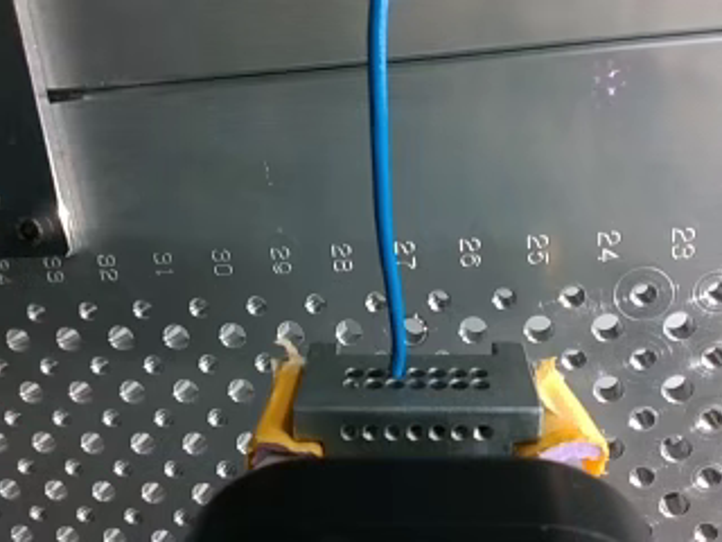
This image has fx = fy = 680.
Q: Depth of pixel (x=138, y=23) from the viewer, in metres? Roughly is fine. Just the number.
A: 0.21
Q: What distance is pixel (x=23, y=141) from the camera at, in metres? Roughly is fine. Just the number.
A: 0.22
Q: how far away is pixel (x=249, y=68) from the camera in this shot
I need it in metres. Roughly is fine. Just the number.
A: 0.20
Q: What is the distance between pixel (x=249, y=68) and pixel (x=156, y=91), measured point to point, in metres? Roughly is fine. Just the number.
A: 0.03
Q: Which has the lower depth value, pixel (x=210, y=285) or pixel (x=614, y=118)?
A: pixel (x=614, y=118)
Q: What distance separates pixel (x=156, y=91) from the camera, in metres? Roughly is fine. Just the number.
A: 0.21
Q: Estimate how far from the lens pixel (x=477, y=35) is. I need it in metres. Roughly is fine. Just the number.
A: 0.19
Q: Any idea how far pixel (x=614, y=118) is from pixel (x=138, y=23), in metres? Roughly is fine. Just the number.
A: 0.14
